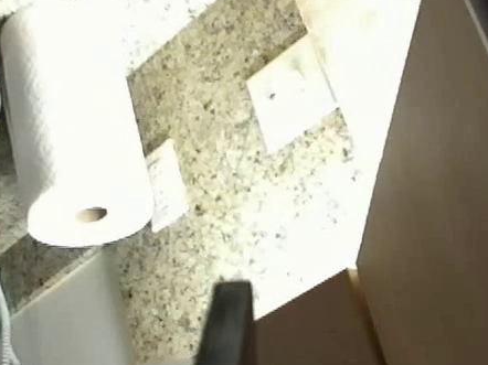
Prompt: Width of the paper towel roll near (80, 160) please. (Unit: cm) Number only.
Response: 15.8

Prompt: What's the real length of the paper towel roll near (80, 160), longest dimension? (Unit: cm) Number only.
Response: 32.2

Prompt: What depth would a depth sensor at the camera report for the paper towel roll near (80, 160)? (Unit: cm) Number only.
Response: 98.3

